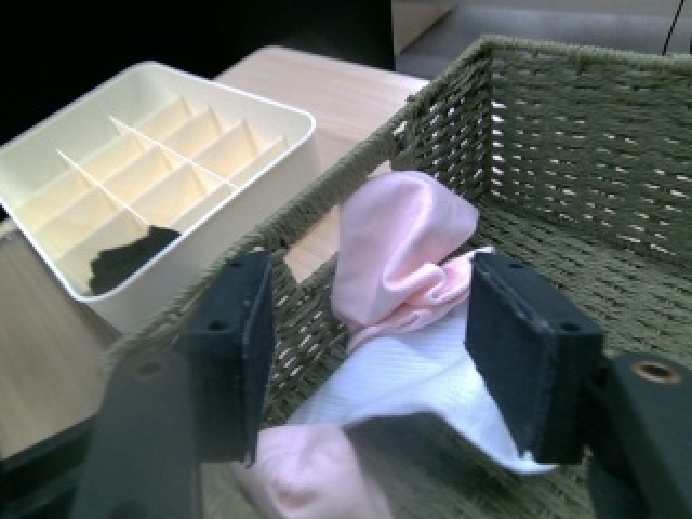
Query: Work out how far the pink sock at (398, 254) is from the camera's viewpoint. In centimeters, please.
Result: 23.0 centimeters
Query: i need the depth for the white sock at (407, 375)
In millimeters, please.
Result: 230 millimeters
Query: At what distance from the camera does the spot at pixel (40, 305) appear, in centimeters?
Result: 38.6 centimeters
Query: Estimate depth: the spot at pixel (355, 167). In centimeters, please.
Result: 22.8 centimeters
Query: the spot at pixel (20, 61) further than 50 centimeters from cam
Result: Yes
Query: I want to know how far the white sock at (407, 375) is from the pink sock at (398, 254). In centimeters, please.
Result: 5.9 centimeters
